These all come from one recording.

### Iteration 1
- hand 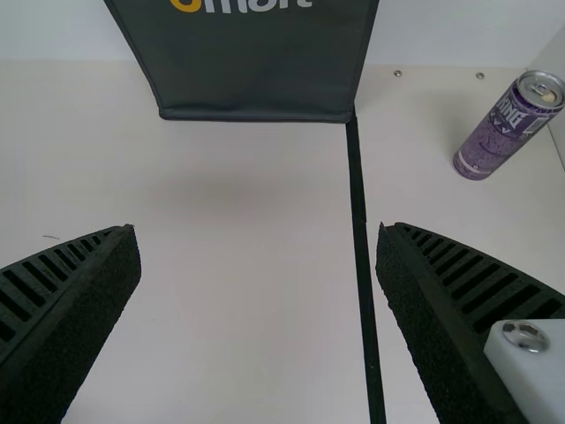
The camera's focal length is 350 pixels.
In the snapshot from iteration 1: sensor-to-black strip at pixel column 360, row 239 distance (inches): 18.1
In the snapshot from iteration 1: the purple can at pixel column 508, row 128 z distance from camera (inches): 15.6

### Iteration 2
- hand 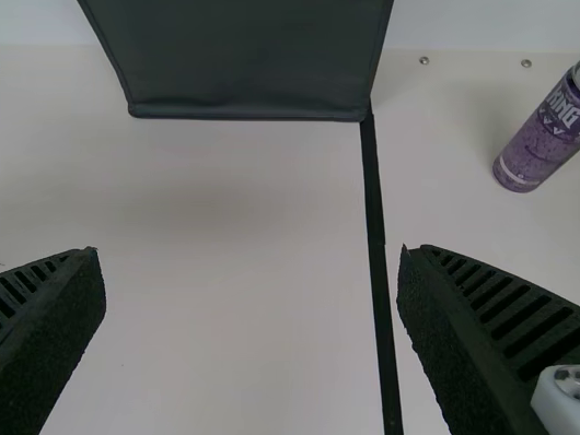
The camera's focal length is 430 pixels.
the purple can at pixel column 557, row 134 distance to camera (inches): 16.2
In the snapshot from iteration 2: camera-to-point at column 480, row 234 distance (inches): 19.0

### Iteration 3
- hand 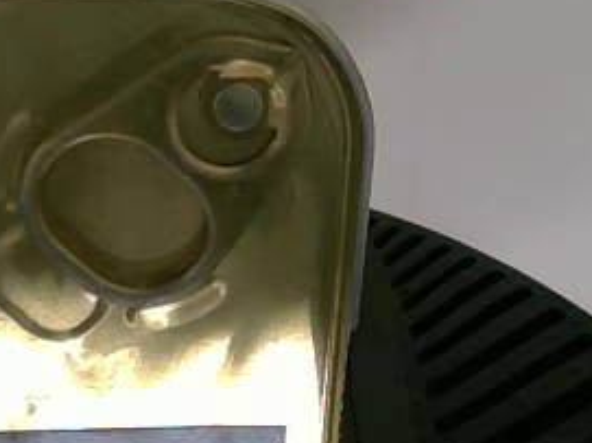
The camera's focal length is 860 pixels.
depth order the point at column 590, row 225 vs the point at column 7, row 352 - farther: point at column 590, row 225
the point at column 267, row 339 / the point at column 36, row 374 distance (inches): 1.0
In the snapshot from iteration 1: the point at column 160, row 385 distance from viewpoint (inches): 15.2

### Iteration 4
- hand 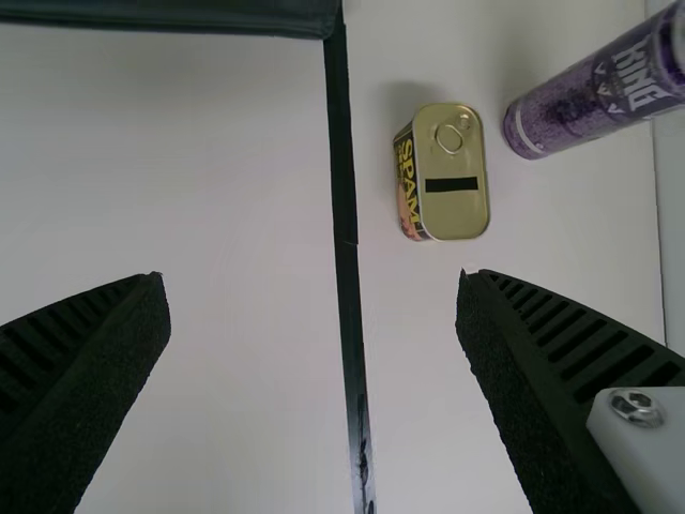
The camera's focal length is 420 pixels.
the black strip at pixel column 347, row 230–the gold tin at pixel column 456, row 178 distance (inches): 3.7
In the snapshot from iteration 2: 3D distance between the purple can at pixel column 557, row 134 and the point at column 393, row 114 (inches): 7.7
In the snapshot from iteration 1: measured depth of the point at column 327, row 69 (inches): 18.0
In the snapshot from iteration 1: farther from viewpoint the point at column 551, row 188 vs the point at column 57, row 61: point at column 57, row 61
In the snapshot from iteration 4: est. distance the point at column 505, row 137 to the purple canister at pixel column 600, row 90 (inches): 4.2
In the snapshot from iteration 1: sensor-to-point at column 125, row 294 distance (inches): 4.1
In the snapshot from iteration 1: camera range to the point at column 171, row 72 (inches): 18.3
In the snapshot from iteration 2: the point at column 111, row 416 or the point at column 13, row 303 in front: point at column 13, row 303
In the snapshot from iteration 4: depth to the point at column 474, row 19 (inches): 14.5
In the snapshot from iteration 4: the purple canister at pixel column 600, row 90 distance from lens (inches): 10.4
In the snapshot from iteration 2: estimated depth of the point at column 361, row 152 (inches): 20.7
